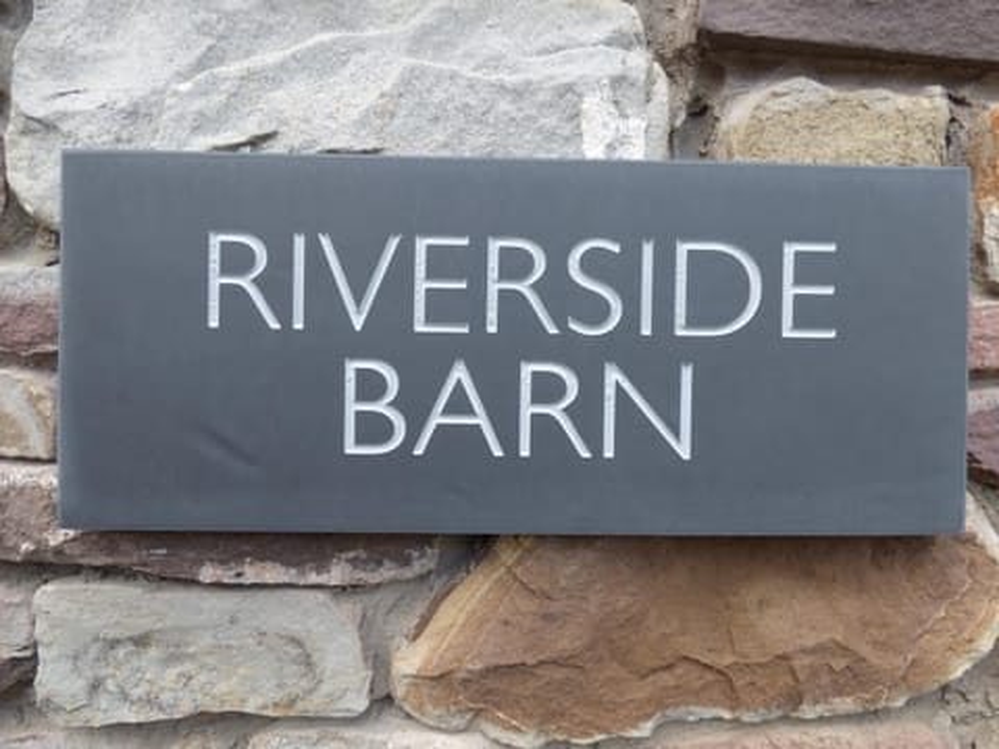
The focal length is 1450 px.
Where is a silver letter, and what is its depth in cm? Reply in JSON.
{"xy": [433, 283], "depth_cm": 64.2}
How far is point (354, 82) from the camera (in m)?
0.67
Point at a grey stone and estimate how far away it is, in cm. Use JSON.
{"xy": [192, 654], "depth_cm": 67.0}
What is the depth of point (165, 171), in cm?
64.0
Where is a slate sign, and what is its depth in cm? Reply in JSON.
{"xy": [510, 346], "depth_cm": 64.2}
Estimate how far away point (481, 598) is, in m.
0.67
